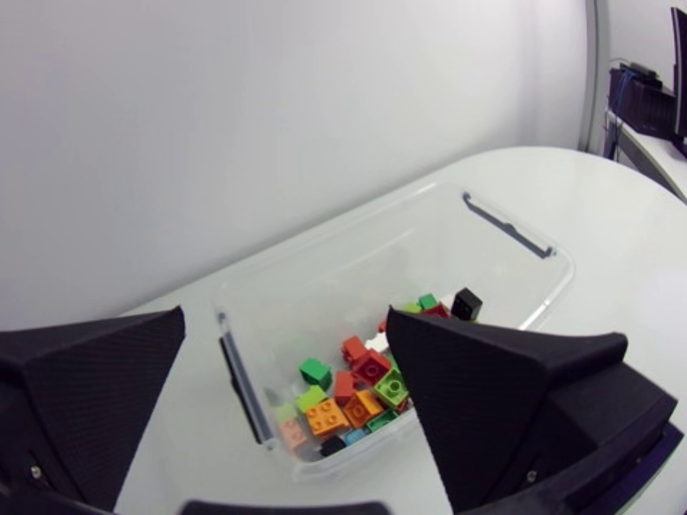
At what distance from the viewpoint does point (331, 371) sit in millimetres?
373

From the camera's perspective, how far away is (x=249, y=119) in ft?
1.458

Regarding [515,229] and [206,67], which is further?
[206,67]

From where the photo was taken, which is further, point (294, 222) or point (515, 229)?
point (294, 222)

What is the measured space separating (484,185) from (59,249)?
2.673ft

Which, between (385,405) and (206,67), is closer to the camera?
(385,405)

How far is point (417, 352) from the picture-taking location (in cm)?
9.3

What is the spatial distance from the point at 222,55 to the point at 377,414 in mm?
492

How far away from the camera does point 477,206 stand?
326mm

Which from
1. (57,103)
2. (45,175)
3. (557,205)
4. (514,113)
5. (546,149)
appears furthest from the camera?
(514,113)

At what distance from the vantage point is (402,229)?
343mm

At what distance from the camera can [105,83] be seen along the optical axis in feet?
0.962

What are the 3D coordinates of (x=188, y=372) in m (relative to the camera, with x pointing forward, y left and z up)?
(0.394, 0.208, -0.165)

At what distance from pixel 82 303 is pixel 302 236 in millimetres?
435

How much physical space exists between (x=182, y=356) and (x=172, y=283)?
6.53 inches

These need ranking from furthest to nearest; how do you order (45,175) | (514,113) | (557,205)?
(514,113), (557,205), (45,175)

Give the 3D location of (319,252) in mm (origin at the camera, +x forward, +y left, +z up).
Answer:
(303, 22, 5)

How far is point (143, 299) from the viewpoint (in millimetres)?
507

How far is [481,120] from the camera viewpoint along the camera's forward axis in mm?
738

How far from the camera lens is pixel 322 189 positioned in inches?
23.25

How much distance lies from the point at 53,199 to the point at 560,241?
833 millimetres

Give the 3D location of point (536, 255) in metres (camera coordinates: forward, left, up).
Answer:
(0.277, -0.189, -0.001)

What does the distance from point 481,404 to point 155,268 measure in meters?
0.552
